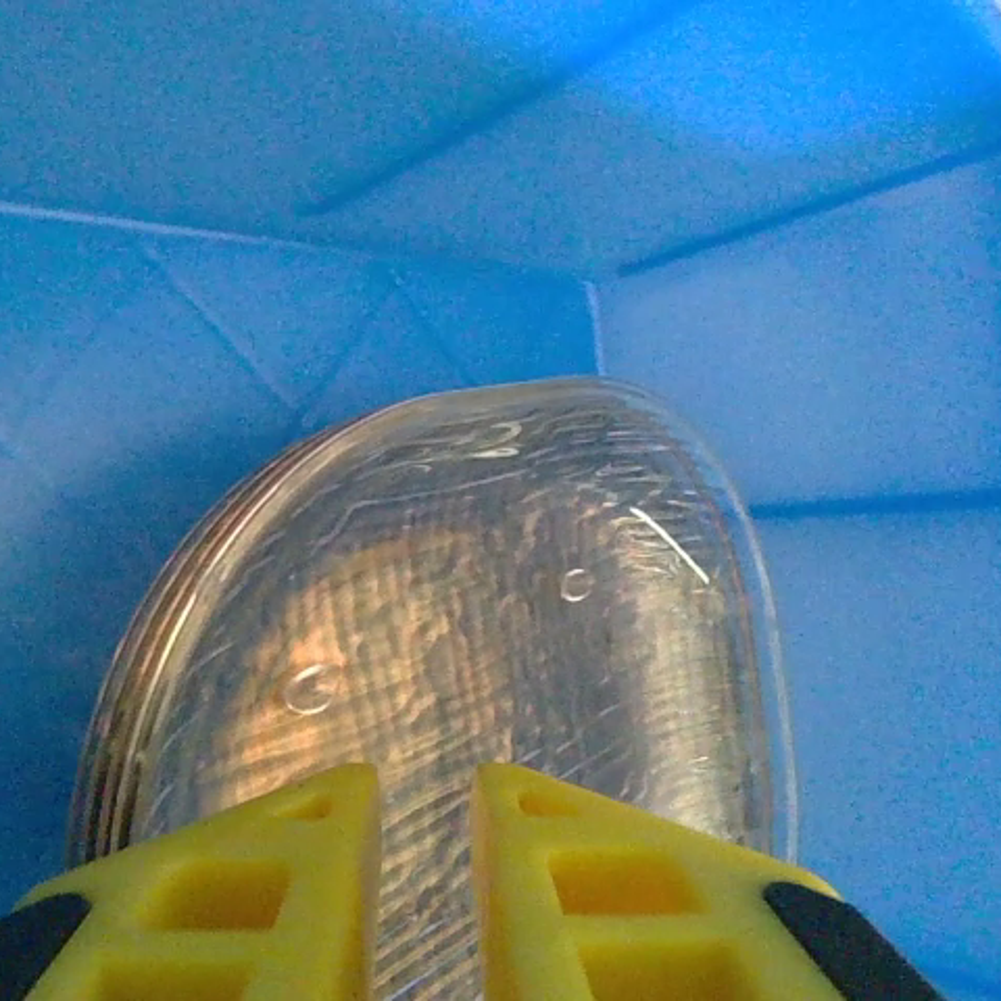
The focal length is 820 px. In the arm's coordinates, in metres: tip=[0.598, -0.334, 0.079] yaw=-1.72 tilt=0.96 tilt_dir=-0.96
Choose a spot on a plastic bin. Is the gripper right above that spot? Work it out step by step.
Plastic bin: pixel (778, 213)
Going straight down, the gripper lands at: (277, 774)
Error right in the picture ~ 0.085 m
Error up in the picture ~ 0.099 m
Picture right, in the arm's axes = (cos(yaw), sin(yaw)) = (cos(-1.72), sin(-1.72)) = (-0.149, -0.989)
Picture up, in the arm's axes = (-sin(yaw), cos(yaw)) = (0.989, -0.149)
Move = error right * picture right + error up * picture up = 0.085 * (-0.149, -0.989) + 0.099 * (0.989, -0.149) = (0.085, -0.099) m
Goal = tip + move = (0.598, -0.334) + (0.085, -0.099) = (0.683, -0.433) m
Length of the move = sqrt(0.085**2 + (-0.099)**2) = 0.130 m
Lined up (within 0.02 m)? 0.130 >= 0.02, so no
